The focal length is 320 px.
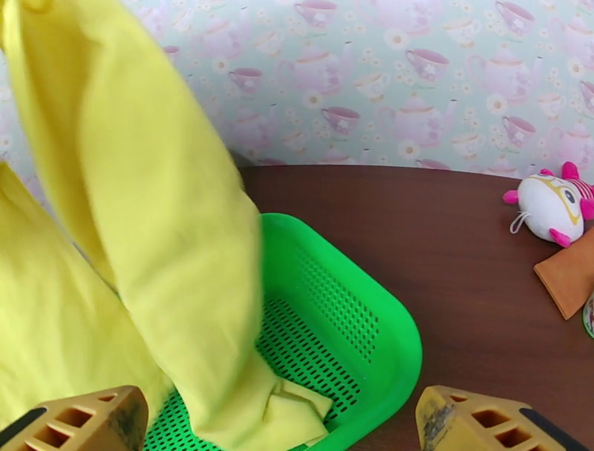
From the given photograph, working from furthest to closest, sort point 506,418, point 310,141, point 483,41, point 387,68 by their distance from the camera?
point 310,141
point 387,68
point 483,41
point 506,418

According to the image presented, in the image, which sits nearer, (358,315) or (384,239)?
(358,315)

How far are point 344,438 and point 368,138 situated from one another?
478mm

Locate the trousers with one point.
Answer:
(148, 222)

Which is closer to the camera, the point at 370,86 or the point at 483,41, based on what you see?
the point at 483,41

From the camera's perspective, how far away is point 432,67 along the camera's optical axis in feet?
1.241

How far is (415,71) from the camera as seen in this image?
0.397 m

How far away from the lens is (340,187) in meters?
0.516

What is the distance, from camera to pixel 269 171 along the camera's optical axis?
0.609m

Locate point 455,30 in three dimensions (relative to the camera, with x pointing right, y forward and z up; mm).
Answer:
(239, 315, 315)

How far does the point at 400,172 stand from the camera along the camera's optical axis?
1.675ft

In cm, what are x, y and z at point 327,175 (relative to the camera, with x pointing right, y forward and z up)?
(6.3, 55.1, 12.6)

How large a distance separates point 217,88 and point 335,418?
23.27 inches

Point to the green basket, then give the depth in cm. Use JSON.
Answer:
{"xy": [356, 319], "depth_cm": 25.1}

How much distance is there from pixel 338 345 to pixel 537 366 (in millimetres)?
226

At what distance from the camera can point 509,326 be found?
271mm

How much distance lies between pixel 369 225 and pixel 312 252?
17.9cm

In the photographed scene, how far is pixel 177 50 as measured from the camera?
0.509m

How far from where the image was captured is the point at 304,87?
1.625 feet
